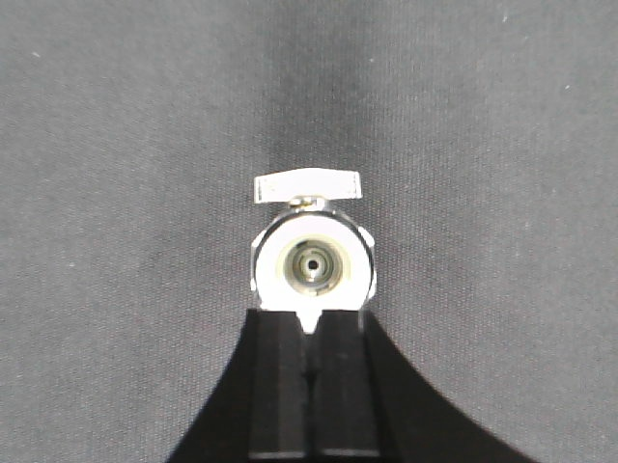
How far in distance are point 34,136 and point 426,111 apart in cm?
22.0

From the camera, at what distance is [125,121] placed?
0.272 meters

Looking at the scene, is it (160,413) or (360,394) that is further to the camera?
(160,413)

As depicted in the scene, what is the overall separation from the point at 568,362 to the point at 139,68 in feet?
0.923

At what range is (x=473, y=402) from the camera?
25.3 cm

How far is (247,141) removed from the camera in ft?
0.873

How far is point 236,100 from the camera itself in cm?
26.8

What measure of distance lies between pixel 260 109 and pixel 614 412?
246 millimetres

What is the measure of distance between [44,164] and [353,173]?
184 millimetres

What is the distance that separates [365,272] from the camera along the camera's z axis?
148 millimetres

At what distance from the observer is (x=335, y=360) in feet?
0.294

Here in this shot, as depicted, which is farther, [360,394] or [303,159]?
[303,159]

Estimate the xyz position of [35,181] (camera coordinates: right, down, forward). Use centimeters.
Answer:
(-15.4, -1.9, 27.2)

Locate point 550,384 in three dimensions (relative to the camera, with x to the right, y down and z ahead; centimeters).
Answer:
(12.6, 8.8, 25.1)

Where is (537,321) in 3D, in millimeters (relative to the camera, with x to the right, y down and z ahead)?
(120, 56, 252)

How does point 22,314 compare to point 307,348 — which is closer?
point 307,348

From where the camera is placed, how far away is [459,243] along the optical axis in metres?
0.254

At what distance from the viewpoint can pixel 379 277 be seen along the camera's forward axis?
25.2cm

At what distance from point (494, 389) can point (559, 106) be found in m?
0.154

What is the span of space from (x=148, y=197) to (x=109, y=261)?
42mm

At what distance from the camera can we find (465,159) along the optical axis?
256 millimetres
